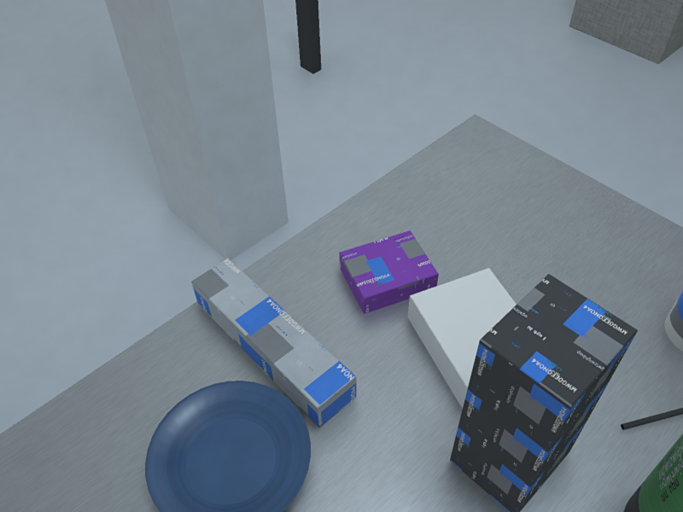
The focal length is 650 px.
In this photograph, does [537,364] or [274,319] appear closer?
[537,364]

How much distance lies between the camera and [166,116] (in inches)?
66.54

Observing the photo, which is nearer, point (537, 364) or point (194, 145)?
point (537, 364)

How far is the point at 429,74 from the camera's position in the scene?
259.6 cm

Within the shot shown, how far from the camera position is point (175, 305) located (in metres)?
1.854

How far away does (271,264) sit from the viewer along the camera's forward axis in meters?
0.722

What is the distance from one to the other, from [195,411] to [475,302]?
0.930 ft

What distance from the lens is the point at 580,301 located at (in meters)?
0.447

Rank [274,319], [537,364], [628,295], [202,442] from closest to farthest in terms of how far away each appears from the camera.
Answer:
[537,364]
[202,442]
[274,319]
[628,295]

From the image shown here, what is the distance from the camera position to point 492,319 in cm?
62.1

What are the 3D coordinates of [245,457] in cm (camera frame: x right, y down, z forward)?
(-8.4, 17.7, 57.0)

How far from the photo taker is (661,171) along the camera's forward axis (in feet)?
7.183

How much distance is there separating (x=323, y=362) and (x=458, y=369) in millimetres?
122

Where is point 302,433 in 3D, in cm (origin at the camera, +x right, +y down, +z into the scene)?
(-3.4, 15.6, 57.0)

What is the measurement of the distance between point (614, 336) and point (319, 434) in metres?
0.277

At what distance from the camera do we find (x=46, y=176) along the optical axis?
2235mm

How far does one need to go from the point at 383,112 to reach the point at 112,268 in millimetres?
1132
